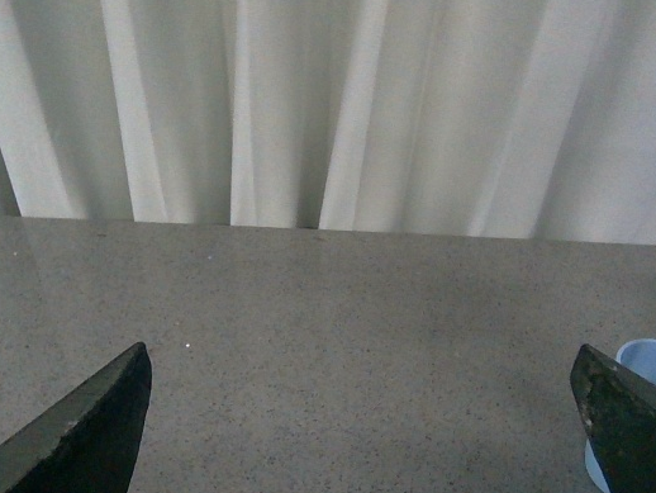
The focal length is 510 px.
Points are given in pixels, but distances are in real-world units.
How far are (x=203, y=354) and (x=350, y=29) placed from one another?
1.208 ft

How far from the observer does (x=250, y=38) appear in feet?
1.72

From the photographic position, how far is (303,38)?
54.9 cm

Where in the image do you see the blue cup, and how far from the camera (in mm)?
[652,369], 364 mm

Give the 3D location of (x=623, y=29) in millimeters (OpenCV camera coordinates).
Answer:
(314, -230, 547)

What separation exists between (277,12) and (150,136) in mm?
203

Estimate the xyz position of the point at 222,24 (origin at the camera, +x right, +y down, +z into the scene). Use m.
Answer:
(-0.118, -0.246, 0.561)

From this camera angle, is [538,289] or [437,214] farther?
[437,214]

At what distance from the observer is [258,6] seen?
50.9 centimetres

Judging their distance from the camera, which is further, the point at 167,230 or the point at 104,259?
the point at 167,230

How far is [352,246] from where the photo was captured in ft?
2.13

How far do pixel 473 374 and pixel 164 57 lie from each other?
0.46 m

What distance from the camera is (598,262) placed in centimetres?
64.7

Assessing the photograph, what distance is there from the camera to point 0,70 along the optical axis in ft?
1.79

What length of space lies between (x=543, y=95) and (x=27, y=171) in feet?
2.07

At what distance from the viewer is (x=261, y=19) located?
517 millimetres

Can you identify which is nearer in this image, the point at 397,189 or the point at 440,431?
the point at 440,431

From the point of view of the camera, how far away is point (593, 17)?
0.53 metres
